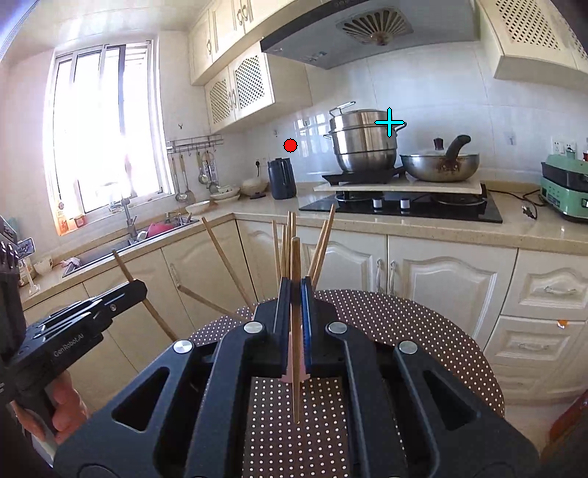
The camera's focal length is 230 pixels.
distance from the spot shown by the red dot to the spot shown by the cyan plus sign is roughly 88.1 cm
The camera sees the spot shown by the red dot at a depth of 154.2 cm.
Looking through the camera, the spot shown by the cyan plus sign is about 77.6 cm away.
